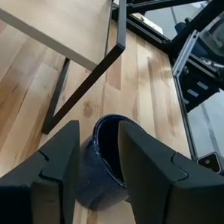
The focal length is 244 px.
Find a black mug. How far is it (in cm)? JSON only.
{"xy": [106, 171], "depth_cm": 25.6}
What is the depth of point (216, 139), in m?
2.33
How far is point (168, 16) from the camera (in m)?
3.46
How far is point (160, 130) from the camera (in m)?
0.51
